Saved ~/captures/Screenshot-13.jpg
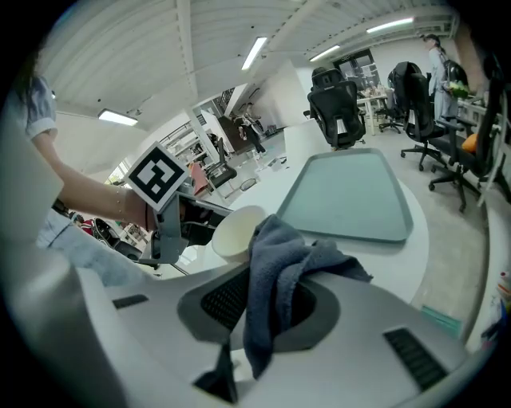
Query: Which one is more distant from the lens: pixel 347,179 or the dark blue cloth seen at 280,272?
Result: Pixel 347,179.
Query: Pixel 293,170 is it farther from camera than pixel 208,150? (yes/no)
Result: No.
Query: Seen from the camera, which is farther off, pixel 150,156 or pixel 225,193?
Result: Pixel 225,193.
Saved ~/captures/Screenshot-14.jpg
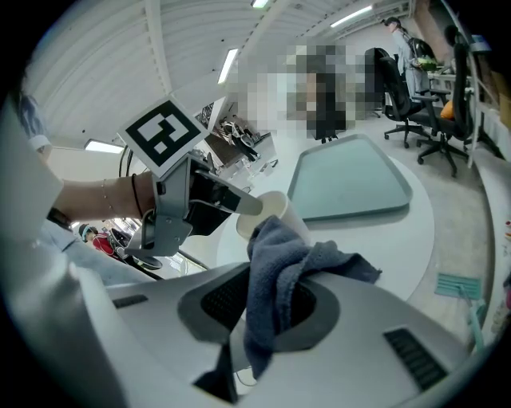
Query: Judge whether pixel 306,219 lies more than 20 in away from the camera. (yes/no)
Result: No.
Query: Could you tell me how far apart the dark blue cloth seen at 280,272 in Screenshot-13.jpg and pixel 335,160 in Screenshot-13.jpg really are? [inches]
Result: 15.6 in.
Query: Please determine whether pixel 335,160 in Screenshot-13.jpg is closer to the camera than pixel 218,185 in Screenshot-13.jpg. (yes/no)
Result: Yes.
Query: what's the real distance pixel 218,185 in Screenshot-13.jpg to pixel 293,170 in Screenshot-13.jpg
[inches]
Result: 58.1 in.
